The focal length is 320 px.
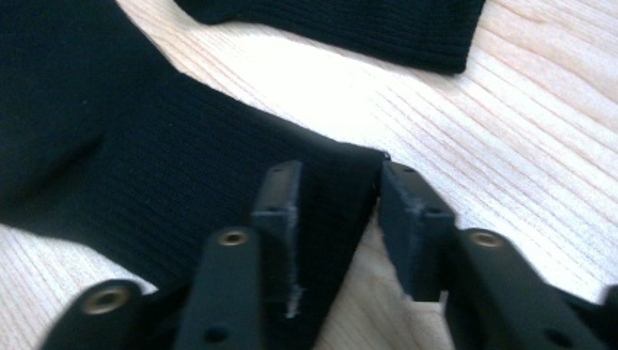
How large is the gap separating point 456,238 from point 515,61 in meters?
0.101

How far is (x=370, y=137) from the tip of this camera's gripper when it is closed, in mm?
28

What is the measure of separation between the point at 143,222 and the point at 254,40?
3.66 inches

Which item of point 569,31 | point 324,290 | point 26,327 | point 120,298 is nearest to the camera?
point 120,298

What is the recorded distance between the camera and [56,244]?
117 millimetres

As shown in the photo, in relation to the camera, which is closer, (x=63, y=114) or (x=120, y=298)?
(x=120, y=298)

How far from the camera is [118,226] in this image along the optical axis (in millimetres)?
95

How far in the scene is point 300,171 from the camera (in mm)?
98

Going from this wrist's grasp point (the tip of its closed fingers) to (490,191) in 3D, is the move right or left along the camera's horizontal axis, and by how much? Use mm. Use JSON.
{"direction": "right", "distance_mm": 56}

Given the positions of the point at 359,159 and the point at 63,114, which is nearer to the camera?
the point at 359,159

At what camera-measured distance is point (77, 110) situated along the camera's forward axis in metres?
0.133

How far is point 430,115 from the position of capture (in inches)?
4.88

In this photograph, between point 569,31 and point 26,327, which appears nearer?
point 26,327

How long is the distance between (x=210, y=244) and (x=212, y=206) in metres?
0.032

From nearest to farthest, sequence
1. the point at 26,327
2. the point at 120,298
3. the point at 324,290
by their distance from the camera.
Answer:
1. the point at 120,298
2. the point at 324,290
3. the point at 26,327

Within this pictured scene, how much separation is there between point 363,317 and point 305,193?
0.045 metres

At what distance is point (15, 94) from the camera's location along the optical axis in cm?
14.0

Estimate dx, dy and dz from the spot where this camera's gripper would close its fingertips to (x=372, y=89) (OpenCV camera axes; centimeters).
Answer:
(1.7, -4.1, 1.8)

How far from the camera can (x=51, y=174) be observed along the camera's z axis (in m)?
0.110

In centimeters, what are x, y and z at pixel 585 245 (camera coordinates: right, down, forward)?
(9.1, 2.4, 10.4)

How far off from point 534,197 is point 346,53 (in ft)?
0.300

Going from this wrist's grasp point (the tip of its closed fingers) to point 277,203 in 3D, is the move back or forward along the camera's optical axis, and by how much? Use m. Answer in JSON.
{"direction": "back", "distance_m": 0.039}

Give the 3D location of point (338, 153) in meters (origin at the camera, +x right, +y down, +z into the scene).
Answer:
(0.010, -0.007, 0.100)

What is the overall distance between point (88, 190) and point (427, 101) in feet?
0.414

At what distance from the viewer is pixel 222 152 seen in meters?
0.102

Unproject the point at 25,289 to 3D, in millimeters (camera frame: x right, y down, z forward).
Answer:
(-101, 41, 113)

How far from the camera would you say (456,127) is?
12.2 cm
